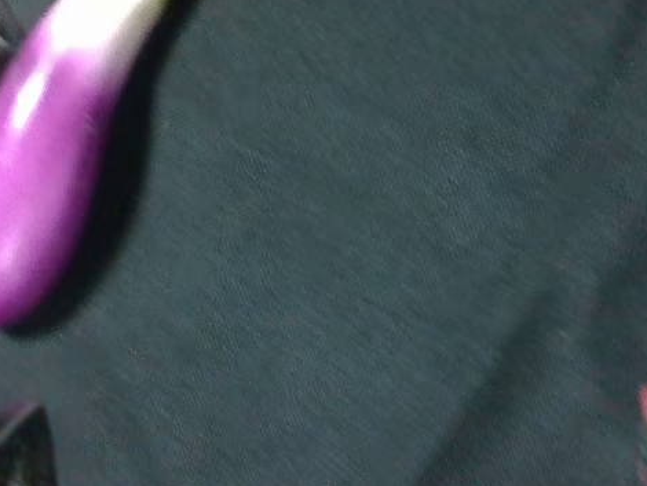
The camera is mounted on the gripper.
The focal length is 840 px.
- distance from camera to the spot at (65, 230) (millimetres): 349
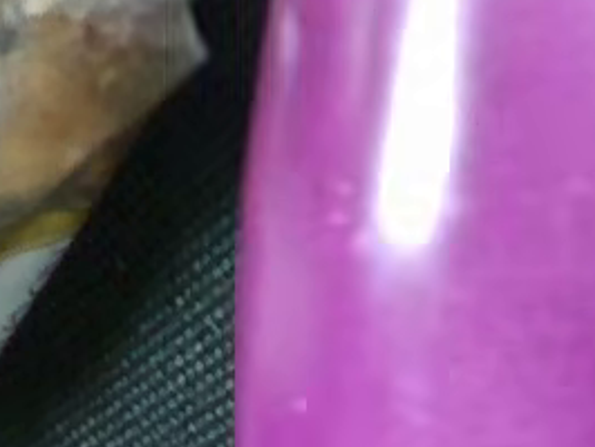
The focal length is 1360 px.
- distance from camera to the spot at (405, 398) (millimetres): 92
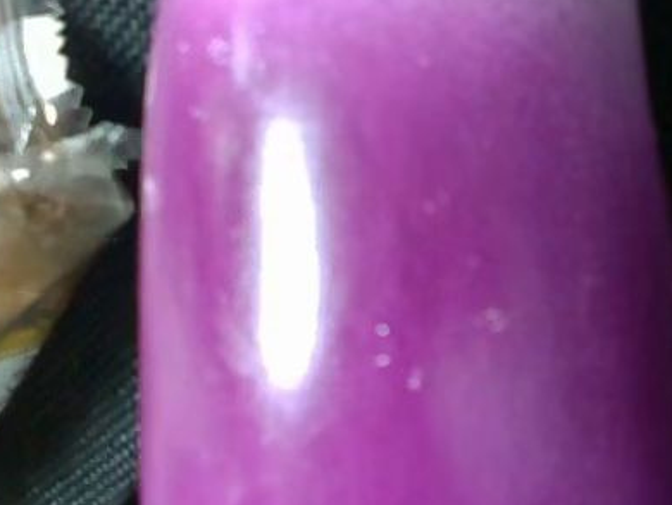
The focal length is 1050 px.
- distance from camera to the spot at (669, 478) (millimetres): 77
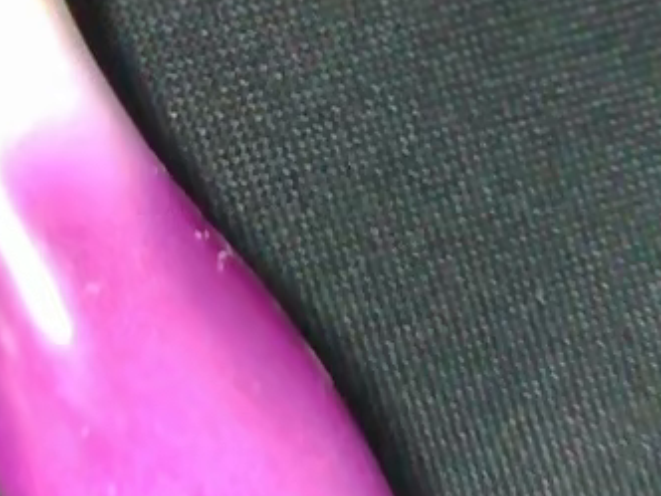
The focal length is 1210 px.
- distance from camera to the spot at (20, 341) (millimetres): 162
